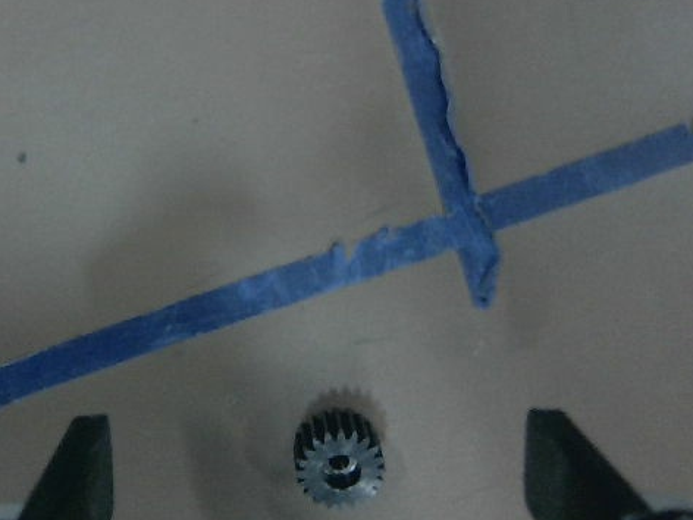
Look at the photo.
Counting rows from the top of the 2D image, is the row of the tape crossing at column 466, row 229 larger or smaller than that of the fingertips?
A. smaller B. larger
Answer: A. smaller
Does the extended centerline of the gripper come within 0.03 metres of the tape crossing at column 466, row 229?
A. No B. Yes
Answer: A. No
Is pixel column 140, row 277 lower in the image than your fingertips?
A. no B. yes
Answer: A. no
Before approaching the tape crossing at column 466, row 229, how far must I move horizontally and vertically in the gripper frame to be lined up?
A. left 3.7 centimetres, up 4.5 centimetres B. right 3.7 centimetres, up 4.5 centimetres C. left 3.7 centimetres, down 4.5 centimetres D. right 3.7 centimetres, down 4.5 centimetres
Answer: B. right 3.7 centimetres, up 4.5 centimetres
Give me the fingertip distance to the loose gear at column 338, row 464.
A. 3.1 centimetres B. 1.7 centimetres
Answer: B. 1.7 centimetres
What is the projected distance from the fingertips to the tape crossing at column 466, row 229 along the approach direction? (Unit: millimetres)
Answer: 10 millimetres
